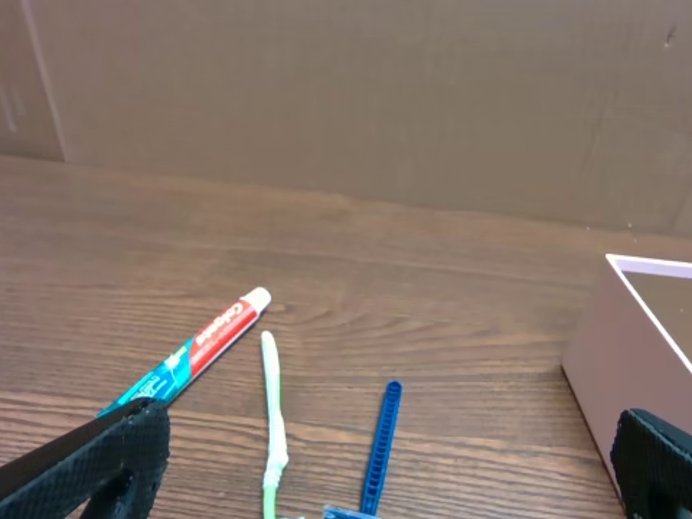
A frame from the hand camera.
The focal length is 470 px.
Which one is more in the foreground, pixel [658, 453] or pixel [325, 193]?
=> pixel [658, 453]
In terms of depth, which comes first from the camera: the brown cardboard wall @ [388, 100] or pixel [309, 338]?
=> pixel [309, 338]
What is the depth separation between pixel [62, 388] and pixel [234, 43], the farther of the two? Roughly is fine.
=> 227 millimeters
